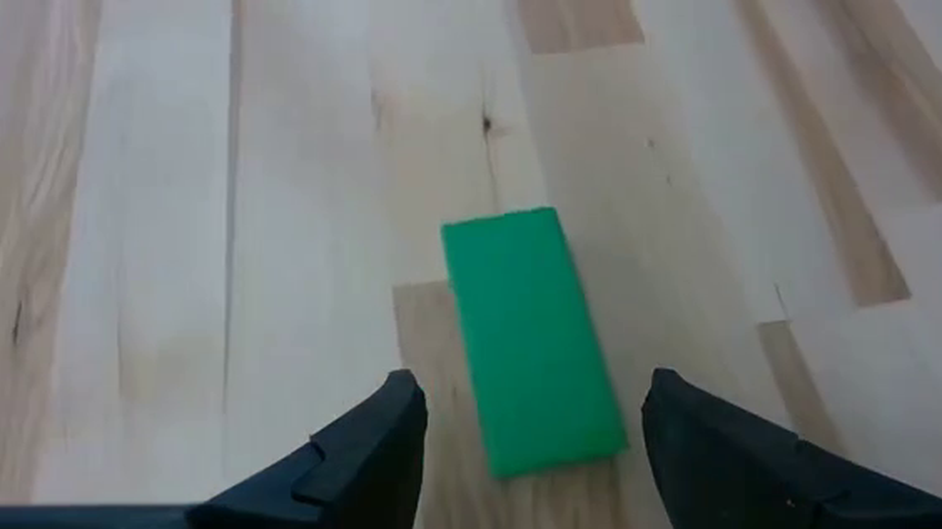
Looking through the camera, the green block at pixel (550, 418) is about 12 cm away.
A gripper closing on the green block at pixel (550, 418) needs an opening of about 3 cm.
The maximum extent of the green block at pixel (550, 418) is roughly 6 cm.
